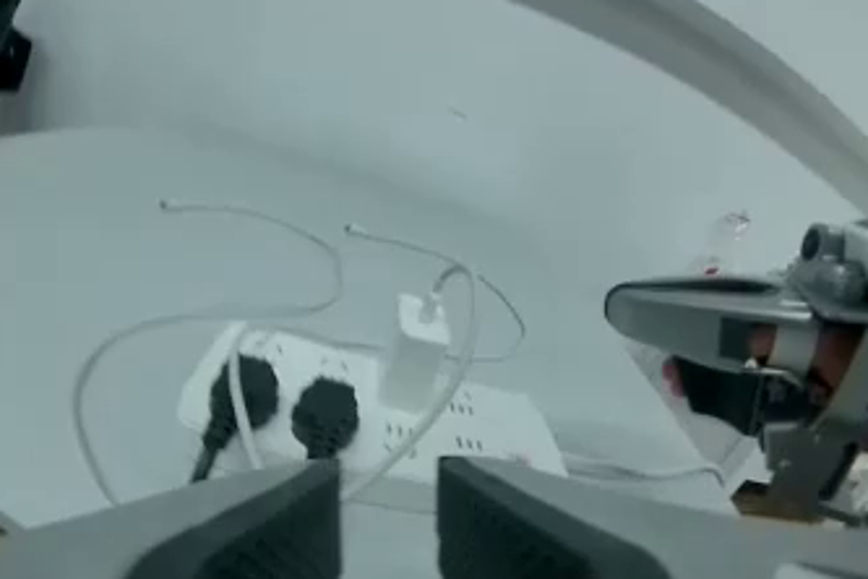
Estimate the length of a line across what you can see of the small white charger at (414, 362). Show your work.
Actual size ≈ 7.3 cm
Edges: (402, 411), (431, 294)
Apparent size = √((431 - 402)² + (411 - 294)²) = 121 px
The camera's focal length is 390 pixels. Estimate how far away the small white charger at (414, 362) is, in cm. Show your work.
Distance from the camera = focal length × actual size / apparent size = 390 × 7.3 / 121 = 23.5 cm
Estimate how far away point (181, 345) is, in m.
0.268
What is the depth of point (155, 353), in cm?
25.1
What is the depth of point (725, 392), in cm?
17.8
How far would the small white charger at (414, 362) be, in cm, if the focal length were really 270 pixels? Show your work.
Distance from the camera = focal length × actual size / apparent size = 270 × 7.3 / 121 = 16.3 cm
